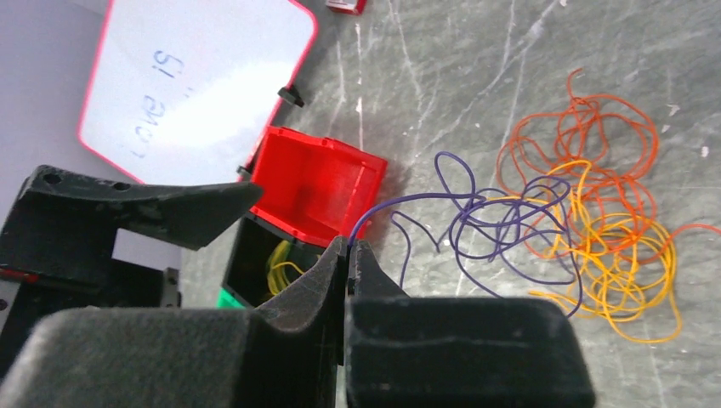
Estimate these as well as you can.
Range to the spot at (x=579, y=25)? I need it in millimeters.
347 millimeters.
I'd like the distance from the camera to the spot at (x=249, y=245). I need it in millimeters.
532 millimeters.
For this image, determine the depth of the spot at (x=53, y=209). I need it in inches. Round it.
8 inches.
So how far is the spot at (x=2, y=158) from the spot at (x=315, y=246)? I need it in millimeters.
586 millimeters.
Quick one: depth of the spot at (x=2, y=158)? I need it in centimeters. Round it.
61 centimeters.
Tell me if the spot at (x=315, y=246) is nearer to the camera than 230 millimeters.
No.
